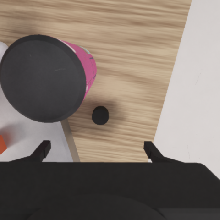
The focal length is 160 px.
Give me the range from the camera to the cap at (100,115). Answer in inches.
Depth: 9.3 in.
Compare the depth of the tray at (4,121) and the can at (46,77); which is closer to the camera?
The can is nearer.
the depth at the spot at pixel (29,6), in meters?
Estimated at 0.203 m.
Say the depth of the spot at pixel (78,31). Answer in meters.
About 0.214 m from the camera.
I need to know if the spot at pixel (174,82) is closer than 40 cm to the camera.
Yes
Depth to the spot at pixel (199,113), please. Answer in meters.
Roughly 0.255 m.
